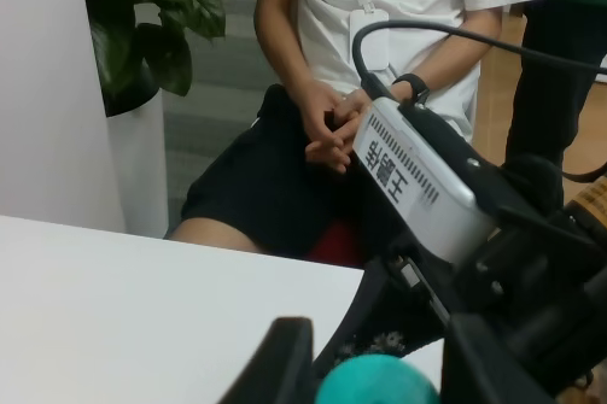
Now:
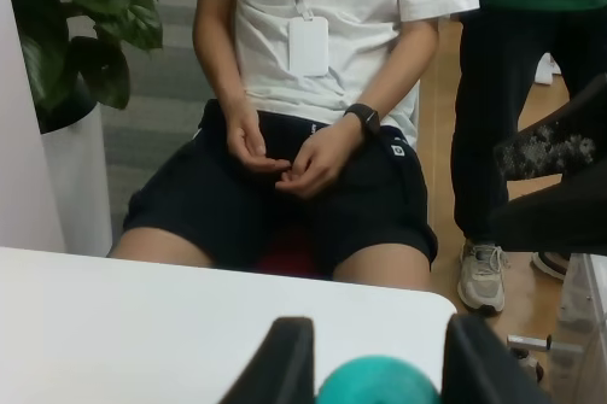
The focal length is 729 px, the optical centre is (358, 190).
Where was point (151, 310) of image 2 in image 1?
[209, 295]
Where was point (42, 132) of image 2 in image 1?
[108, 115]
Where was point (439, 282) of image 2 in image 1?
hidden
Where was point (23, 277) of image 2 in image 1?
[87, 258]
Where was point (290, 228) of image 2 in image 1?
[344, 219]
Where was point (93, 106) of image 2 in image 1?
[155, 92]
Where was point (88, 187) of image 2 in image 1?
[149, 172]
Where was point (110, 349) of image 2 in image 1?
[169, 331]
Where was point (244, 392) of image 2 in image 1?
on the gripper
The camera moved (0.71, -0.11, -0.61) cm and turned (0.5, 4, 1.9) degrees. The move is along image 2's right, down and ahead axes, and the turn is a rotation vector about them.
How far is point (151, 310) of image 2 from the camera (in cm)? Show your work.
In image 1: (209, 295)
Lens distortion: small
Corrected for the turn = (209, 295) rotated by (-0.5, -4, -1.9) degrees = (159, 309)
Shift in x = 159 − 151 = 8 px, too small to triangulate
Estimated depth ≈ 59.8 cm
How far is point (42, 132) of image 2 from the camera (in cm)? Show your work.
In image 1: (108, 115)
Lens distortion: small
Corrected for the turn = (108, 115) rotated by (-0.5, -4, -1.9) degrees = (48, 129)
Shift in x = 48 − 42 = 6 px, too small to triangulate
Estimated depth ≈ 108.4 cm
